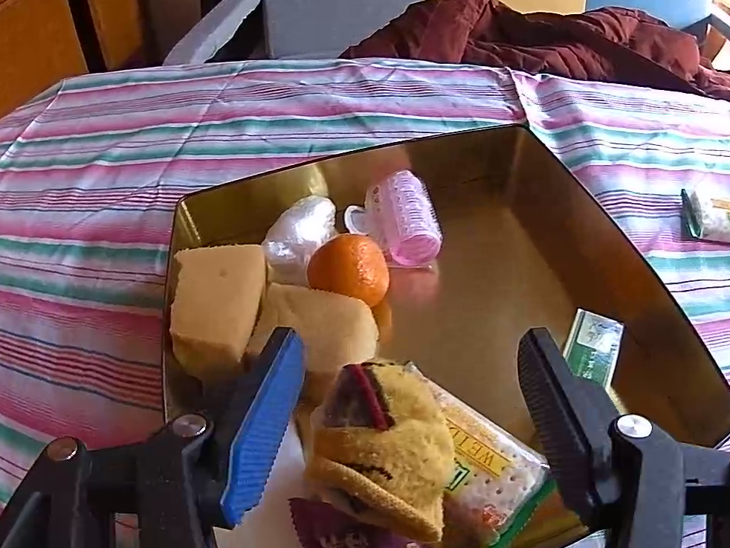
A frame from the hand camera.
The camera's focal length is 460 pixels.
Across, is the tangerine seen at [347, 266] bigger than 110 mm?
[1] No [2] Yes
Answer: [1]
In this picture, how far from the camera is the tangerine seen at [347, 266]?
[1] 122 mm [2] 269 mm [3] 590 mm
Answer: [2]
